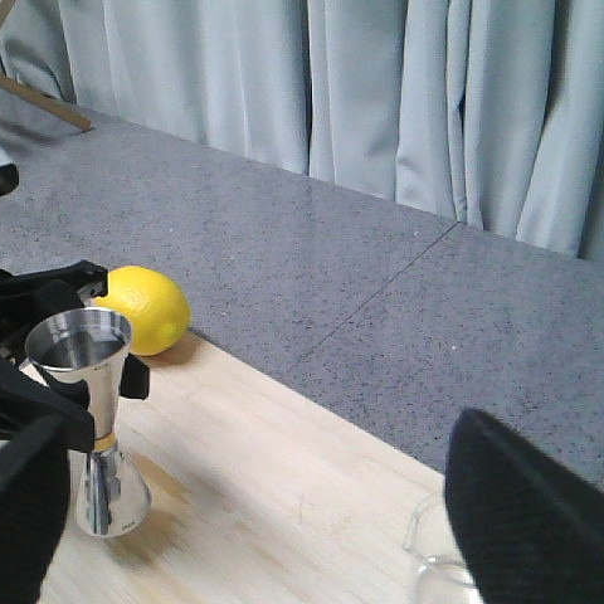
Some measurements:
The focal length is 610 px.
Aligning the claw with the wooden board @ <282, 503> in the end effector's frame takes 12 millimetres right and 182 millimetres down.
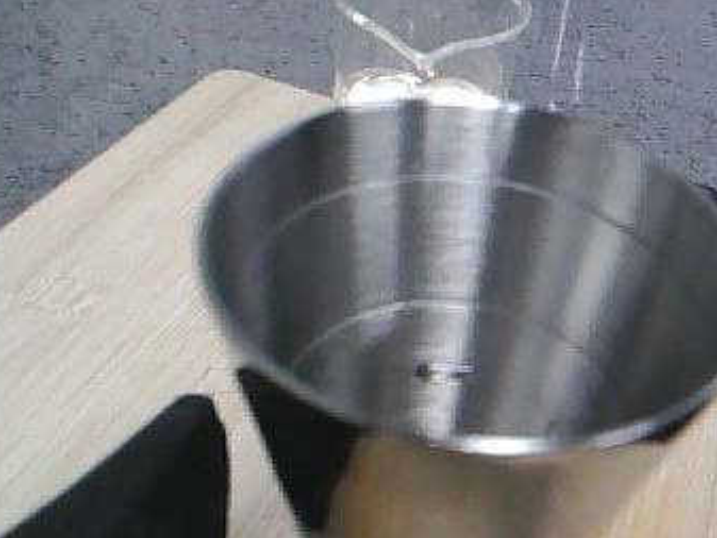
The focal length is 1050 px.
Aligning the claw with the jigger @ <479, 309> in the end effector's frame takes 4 millimetres left and 16 millimetres up.
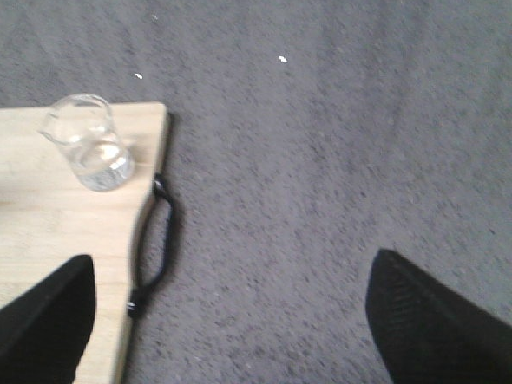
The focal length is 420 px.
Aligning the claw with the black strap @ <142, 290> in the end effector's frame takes 62 millimetres left and 106 millimetres down.
